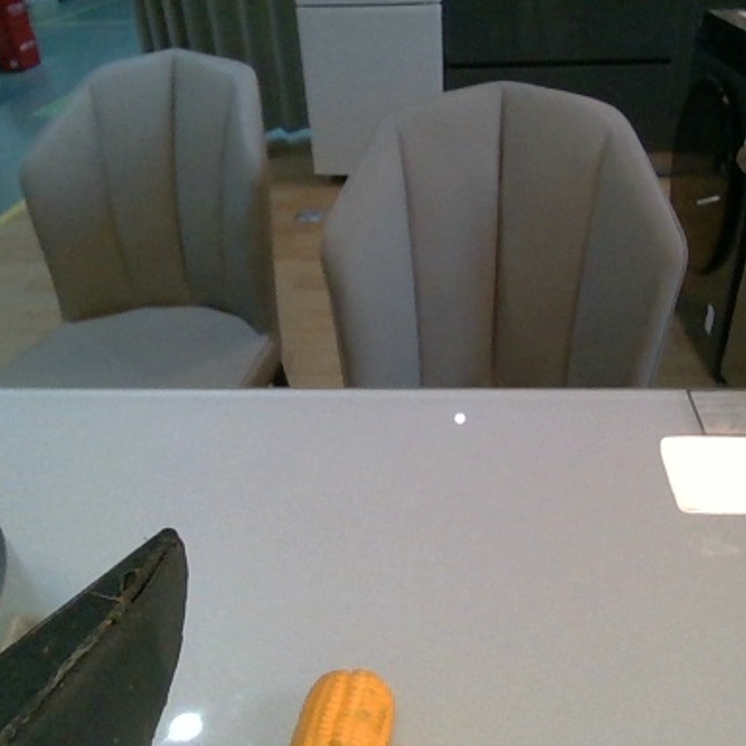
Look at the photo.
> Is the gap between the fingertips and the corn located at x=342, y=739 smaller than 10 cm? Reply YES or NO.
NO
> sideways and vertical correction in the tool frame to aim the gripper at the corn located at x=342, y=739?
left by 5.7 cm; down by 27.7 cm
